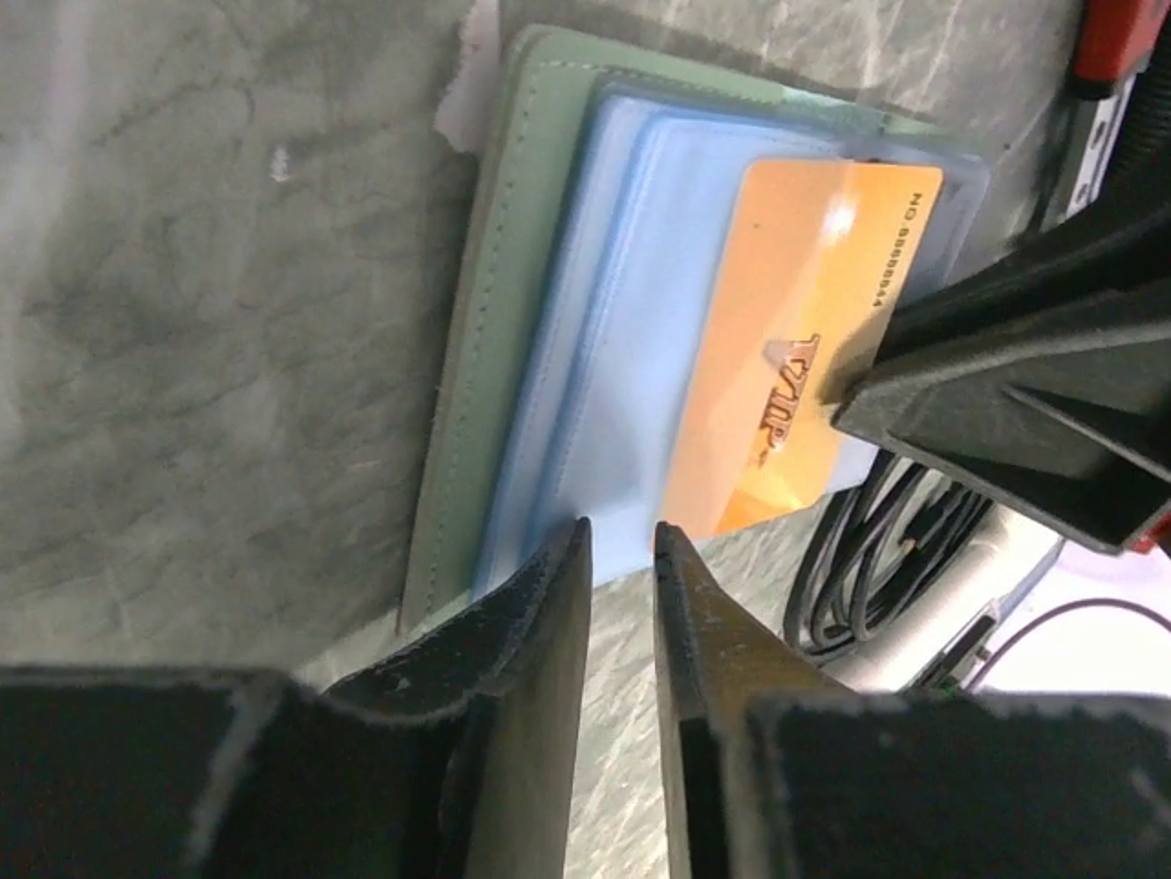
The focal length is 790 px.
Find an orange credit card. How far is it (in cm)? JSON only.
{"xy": [829, 218], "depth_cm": 15.3}
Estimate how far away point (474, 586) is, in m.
0.139
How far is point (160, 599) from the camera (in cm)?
10.3
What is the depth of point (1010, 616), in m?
0.741
